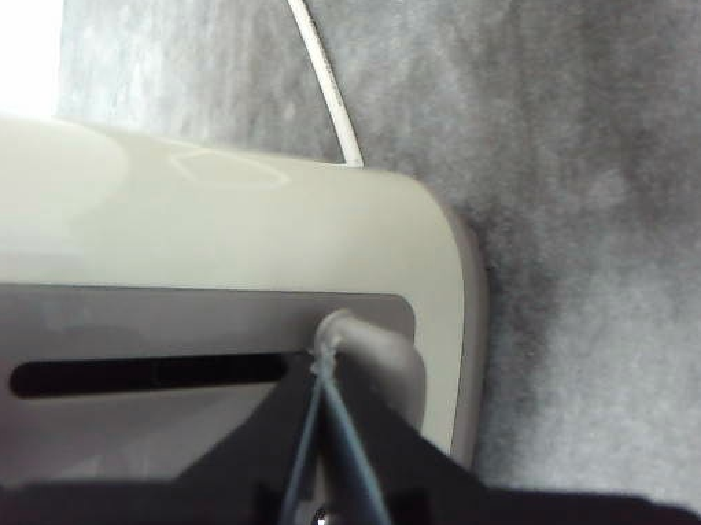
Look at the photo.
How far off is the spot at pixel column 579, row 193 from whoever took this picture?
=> About 0.164 meters.
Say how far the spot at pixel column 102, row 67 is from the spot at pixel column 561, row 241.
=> It's about 0.474 meters.
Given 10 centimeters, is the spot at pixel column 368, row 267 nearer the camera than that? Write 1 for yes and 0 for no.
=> 0
